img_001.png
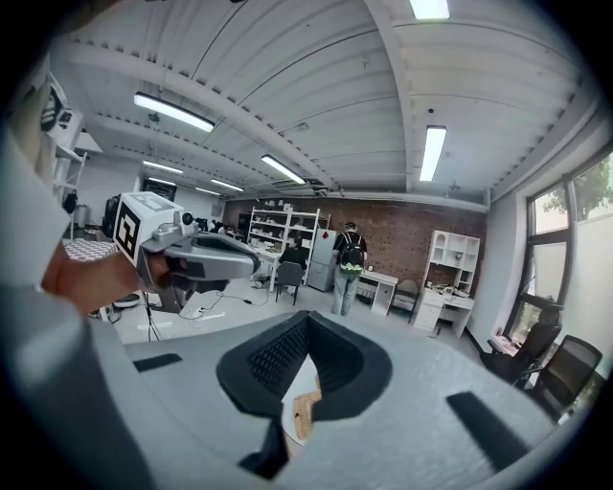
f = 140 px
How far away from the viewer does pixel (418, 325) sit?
204 centimetres
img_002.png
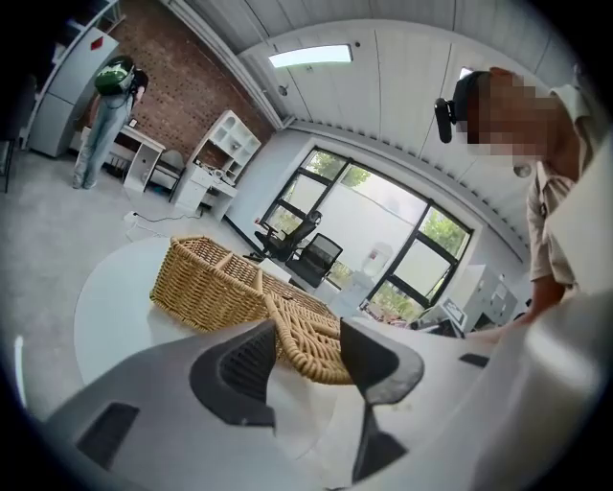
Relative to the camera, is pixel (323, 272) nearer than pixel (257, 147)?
Yes
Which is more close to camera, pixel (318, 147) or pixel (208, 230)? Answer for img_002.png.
Pixel (208, 230)
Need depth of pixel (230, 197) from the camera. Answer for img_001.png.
573 centimetres
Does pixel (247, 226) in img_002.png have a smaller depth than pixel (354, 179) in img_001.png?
Yes
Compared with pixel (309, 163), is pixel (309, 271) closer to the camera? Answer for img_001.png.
No
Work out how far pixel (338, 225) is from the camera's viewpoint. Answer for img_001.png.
393 centimetres
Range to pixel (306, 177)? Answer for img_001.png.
348 centimetres
